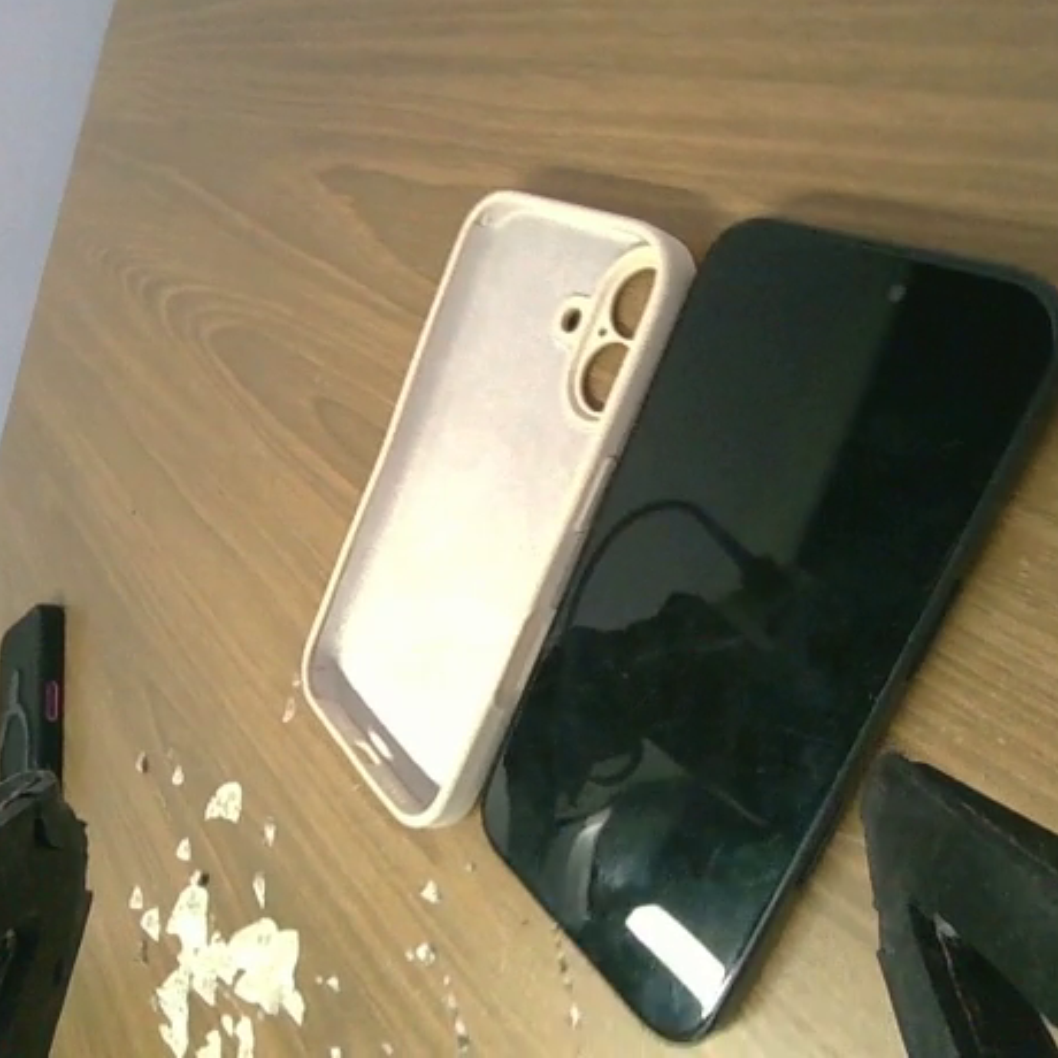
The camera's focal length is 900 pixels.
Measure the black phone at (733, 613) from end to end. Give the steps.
True size ≈ 14.5 cm
Edges: (567, 933), (921, 251)
Apparent size = √((921 - 567)² + (933 - 251)²) = 768 px
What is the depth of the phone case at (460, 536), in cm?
22.6
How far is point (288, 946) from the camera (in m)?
0.27
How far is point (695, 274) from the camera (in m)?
0.19
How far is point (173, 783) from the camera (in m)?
0.34
